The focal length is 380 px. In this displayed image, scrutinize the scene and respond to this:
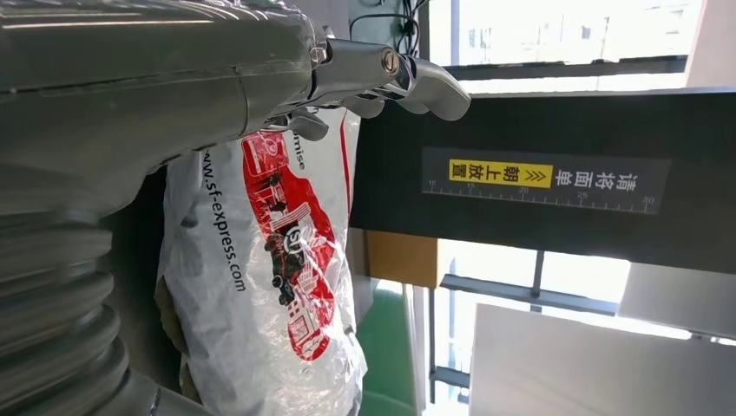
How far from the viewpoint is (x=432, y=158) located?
0.363 m

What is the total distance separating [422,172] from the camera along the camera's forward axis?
37.5 cm

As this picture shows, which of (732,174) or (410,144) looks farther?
(410,144)

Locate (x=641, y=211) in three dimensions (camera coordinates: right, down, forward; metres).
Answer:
(0.223, 0.001, 0.303)

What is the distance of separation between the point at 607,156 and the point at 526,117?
7.0cm

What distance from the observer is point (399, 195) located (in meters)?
0.397

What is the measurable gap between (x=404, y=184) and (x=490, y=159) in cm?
9.1

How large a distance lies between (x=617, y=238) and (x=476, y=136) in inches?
5.86

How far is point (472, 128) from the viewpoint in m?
0.335

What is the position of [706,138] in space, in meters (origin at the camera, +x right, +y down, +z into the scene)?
(0.242, -0.052, 0.265)

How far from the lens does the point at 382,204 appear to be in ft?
1.344

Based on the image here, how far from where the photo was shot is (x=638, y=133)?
282mm

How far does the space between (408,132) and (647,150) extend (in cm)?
19.5

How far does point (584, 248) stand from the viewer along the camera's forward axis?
13.24 inches

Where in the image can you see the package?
(260, 276)

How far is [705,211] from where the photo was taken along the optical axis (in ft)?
0.929
